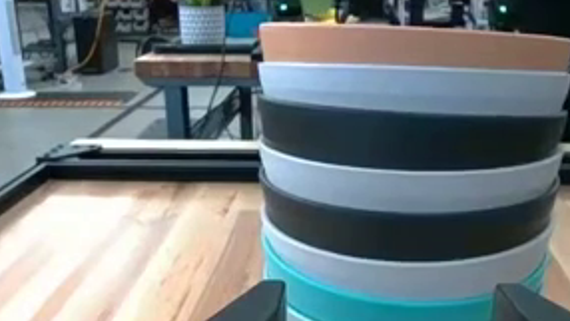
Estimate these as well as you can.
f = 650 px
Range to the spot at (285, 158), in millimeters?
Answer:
It's 271 millimeters away.
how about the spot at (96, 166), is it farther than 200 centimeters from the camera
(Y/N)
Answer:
N
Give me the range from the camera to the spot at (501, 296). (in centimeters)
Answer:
The camera is 10.0 centimeters from the spot at (501, 296).
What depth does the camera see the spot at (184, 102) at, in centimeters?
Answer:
The depth is 197.7 centimeters.
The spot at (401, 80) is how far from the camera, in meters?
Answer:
Approximately 0.239 meters.
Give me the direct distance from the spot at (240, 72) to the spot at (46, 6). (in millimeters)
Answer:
~4481 millimeters
